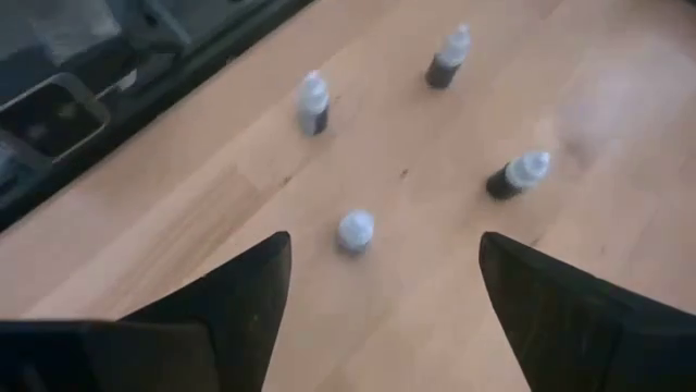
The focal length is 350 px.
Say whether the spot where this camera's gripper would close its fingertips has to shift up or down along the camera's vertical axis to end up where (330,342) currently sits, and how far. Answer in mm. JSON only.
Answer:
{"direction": "down", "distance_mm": 62}

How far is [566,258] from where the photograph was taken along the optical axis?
0.220 meters

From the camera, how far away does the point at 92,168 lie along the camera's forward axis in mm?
218

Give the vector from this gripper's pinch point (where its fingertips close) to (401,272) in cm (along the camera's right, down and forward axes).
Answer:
(2.2, 2.7, 10.1)

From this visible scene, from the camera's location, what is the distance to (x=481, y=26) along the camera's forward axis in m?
0.282

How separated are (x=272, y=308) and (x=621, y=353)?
77 mm

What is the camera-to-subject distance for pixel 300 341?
19.3cm

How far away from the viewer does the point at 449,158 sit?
23.8 cm

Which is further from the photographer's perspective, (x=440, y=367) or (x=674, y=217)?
(x=674, y=217)

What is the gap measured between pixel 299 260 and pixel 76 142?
0.145 meters

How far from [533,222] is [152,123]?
255 millimetres

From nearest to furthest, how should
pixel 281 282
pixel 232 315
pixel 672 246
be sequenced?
pixel 232 315 → pixel 281 282 → pixel 672 246

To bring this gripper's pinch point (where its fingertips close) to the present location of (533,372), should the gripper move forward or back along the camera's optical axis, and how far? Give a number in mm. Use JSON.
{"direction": "back", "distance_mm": 29}

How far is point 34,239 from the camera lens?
0.658 feet

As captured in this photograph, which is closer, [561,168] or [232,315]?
[232,315]

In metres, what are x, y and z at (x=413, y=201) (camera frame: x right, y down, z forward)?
(0.042, 0.005, 0.226)

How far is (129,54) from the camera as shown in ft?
0.687

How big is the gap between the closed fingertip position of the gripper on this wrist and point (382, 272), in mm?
104

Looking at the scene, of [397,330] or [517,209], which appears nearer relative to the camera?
[397,330]

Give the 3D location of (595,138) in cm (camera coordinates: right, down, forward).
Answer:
(17.9, -4.0, 25.3)

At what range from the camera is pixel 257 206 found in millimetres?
217

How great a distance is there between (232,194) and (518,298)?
17.6 centimetres

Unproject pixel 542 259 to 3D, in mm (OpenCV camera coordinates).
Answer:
(49, 16, 88)

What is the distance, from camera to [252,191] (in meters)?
0.220

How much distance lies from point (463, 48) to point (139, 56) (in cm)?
20.2

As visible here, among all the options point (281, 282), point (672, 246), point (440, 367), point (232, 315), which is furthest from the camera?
point (672, 246)

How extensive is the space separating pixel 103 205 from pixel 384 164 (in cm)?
17.3
